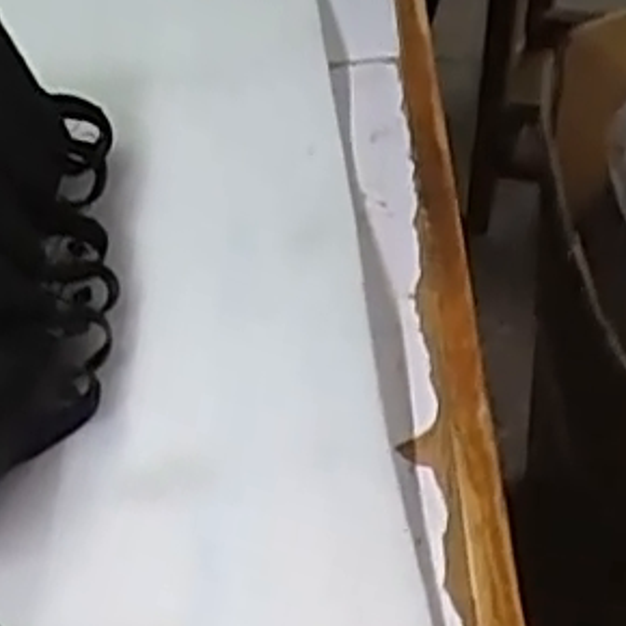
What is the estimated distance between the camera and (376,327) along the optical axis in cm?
54.3

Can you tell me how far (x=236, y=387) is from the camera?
542 mm

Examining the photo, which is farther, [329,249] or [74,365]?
[329,249]

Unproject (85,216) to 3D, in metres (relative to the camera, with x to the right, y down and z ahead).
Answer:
(-0.109, -0.046, 0.588)

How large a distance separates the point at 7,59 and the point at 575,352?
813 millimetres

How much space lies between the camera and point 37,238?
571 millimetres

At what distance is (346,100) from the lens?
2.149ft

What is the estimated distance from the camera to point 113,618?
0.462 meters

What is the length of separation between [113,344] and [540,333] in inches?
32.62

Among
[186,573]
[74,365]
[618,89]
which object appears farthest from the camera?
[618,89]

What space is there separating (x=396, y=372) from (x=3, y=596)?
0.608 feet

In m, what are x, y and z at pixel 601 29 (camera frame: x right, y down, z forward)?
(0.221, -0.218, 0.947)

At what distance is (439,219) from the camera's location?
1.933ft

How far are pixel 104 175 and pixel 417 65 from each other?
0.609ft

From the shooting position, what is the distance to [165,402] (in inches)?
21.10

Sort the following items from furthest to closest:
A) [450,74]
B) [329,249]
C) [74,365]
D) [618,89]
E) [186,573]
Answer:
[450,74] → [618,89] → [329,249] → [74,365] → [186,573]

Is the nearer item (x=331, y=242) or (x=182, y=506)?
(x=182, y=506)

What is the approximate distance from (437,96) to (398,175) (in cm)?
6.2

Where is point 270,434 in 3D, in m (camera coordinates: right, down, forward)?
(-0.018, 0.052, 0.519)

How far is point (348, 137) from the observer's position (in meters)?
0.629

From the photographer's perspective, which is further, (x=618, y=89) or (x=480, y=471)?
(x=618, y=89)

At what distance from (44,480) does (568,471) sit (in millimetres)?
804

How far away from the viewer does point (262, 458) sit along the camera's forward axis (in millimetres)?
511
